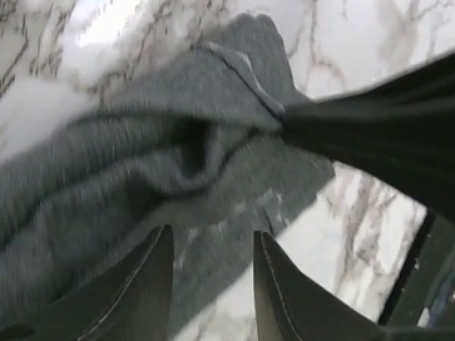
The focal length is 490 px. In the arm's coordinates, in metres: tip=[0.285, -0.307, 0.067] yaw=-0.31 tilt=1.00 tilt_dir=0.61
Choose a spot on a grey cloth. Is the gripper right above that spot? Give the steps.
Grey cloth: pixel (187, 154)
Where the gripper would land: (167, 229)
Offset right in the picture: about 0.008 m
Offset up in the picture: about 0.025 m
Picture right, in the arm's axes = (cos(yaw), sin(yaw)) = (cos(-0.31), sin(-0.31)) = (0.952, -0.305)
Picture up, in the arm's axes = (-sin(yaw), cos(yaw)) = (0.305, 0.952)
Move = offset right * picture right + offset up * picture up = 0.008 * (0.952, -0.305) + 0.025 * (0.305, 0.952) = (0.015, 0.021) m
New position = tip + move = (0.285, -0.307) + (0.015, 0.021) = (0.300, -0.286) m
Distance to move = sqrt(0.015^2 + 0.021^2) = 0.026 m
Lined up (within 0.02 m)? 0.026 >= 0.02, so no
